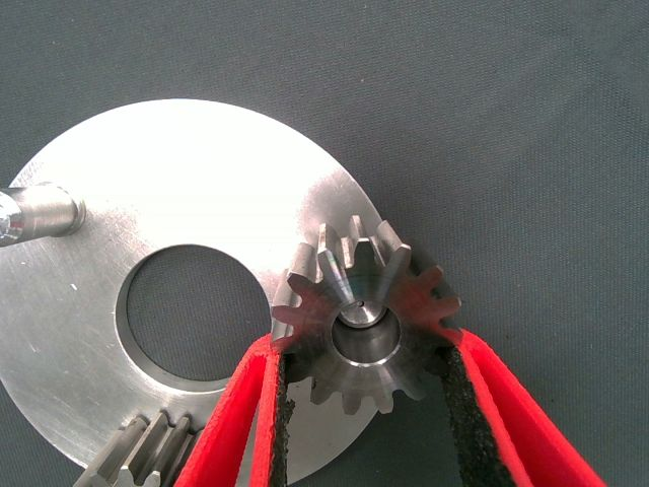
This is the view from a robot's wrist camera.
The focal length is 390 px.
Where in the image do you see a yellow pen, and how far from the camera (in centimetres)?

I can't tell, because I don't see any yellow pen.

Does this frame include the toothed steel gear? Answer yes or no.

Yes

